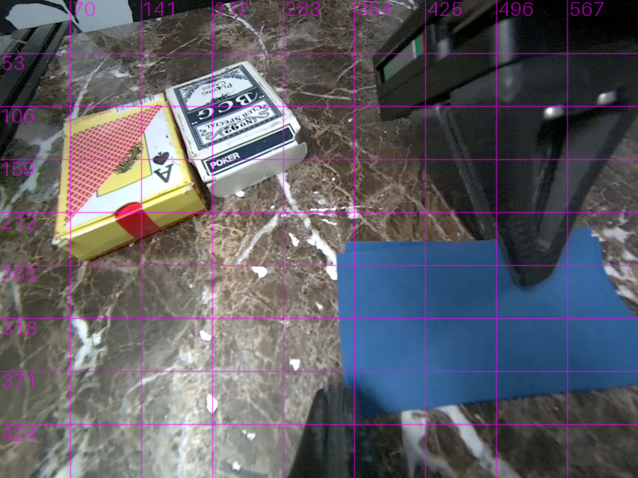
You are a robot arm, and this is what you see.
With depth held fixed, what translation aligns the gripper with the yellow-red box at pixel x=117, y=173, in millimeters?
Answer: 121 mm left, then 55 mm up
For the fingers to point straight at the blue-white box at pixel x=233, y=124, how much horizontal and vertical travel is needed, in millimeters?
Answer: 62 mm left, then 76 mm up
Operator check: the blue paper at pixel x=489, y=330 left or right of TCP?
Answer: right
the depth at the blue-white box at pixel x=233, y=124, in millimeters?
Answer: 166 mm
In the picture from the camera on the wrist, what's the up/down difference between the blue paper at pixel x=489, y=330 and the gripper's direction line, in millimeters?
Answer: 11 mm up
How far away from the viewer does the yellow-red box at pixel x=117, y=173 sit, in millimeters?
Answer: 150 mm
